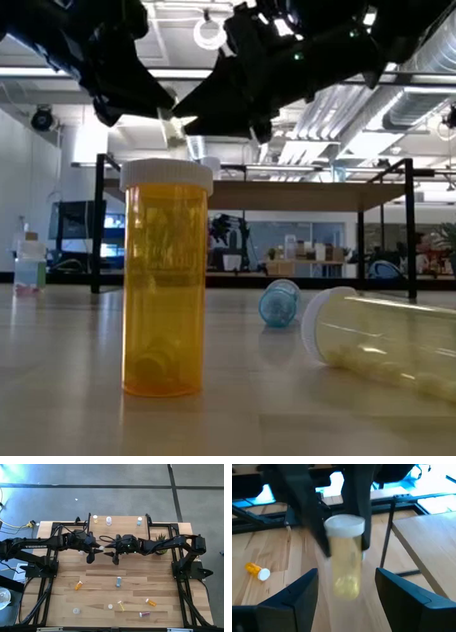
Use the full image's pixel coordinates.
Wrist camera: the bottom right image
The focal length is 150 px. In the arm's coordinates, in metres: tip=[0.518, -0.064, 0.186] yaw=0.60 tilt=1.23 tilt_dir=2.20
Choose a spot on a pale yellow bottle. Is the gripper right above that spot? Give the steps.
Pale yellow bottle: at (345, 554)
Where the gripper would land: (350, 583)
Error right in the picture: about -0.003 m
Error up in the picture: about 0.010 m
Picture right, in the arm's axes = (cos(yaw), sin(yaw)) = (cos(0.60), sin(0.60)) = (0.825, 0.565)
Picture up, in the arm's axes = (-sin(yaw), cos(yaw)) = (-0.565, 0.825)
Move = error right * picture right + error up * picture up = -0.003 * (0.825, 0.565) + 0.010 * (-0.565, 0.825) = (-0.008, 0.007) m
Target = tip + move = (0.518, -0.064) + (-0.008, 0.007) = (0.510, -0.057) m
Distance to move = sqrt((-0.008)^2 + 0.007^2) = 0.011 m
Lined up (within 0.02 m)? 0.011 < 0.02, so yes
